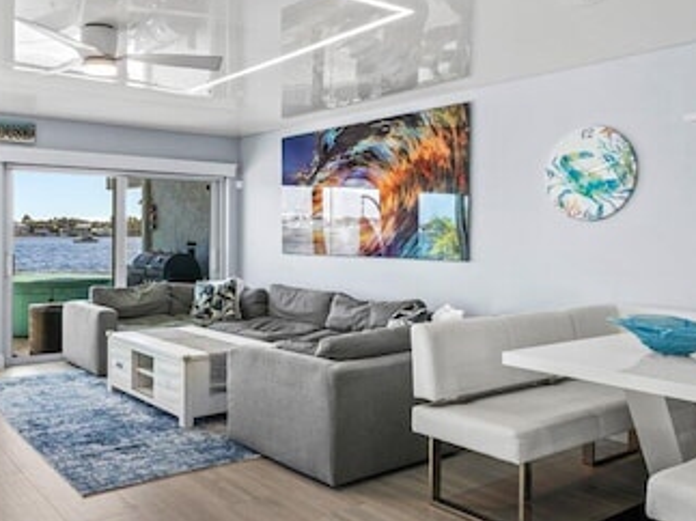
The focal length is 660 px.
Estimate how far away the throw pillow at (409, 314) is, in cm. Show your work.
Edges: (386, 323), (432, 313)
True span: about 35.5 cm
Apparent span = sqrt((432 - 386)^2 + (323 - 313)^2) = 47 px
Distance = focal length * true span / apparent span = 660 * 35.5 / 47 = 498.5 cm
